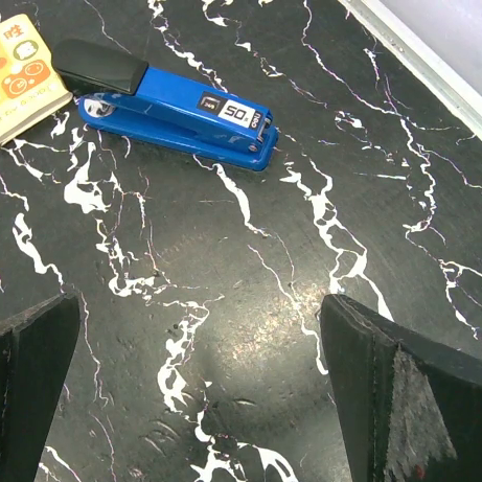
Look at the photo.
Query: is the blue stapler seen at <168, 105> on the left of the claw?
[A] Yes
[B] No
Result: [A]
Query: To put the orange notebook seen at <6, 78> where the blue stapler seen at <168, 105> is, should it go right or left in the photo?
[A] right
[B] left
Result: [A]
